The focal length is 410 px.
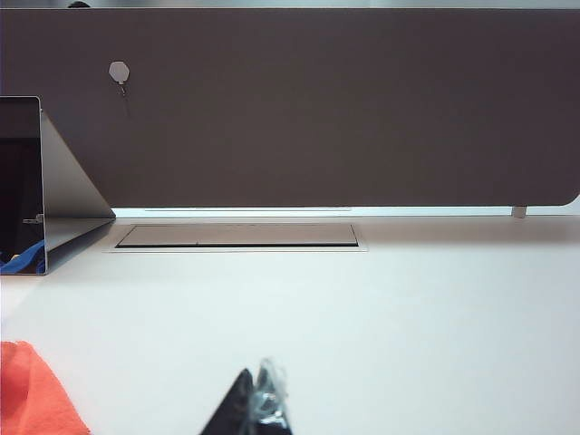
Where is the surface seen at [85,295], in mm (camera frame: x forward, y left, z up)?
(496, 251, -95)

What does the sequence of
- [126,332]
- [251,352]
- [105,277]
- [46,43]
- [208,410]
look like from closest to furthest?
[208,410]
[251,352]
[126,332]
[105,277]
[46,43]

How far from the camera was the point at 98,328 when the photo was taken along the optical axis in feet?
1.421

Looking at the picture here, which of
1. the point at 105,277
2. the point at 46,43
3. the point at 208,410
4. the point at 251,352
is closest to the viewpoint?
the point at 208,410

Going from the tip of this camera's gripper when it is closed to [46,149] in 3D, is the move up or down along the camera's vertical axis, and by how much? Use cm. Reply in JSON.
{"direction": "up", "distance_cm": 12.7}

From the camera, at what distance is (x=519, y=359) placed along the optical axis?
1.269 feet

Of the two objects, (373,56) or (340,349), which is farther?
(373,56)

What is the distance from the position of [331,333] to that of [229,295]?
0.138 meters

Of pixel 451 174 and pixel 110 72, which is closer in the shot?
pixel 110 72

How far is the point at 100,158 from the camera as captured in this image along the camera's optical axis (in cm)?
70.9

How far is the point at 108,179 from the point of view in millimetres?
724

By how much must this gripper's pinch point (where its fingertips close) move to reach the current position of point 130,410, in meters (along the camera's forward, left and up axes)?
(0.233, 0.121, -0.117)

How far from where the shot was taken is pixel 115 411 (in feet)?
1.075

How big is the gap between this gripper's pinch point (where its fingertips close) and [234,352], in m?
0.318

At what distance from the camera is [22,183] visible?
1.791ft

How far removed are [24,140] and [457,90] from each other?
0.638 m

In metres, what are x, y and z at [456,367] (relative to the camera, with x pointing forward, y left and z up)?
(0.376, -0.146, -0.137)

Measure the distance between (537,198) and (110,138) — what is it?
75.6 centimetres

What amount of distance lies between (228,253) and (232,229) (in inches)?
3.79

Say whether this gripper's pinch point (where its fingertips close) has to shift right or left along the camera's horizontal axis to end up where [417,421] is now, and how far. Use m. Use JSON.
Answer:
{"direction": "right", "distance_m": 0.103}

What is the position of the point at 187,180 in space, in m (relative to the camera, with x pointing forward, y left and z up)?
(0.726, 0.190, 0.062)

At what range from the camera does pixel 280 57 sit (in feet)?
2.142

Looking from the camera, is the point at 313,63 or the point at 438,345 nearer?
the point at 438,345

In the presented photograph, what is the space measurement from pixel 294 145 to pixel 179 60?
226 mm

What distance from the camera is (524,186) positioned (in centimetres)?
73.5

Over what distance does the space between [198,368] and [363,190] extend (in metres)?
0.457

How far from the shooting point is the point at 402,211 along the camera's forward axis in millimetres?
766
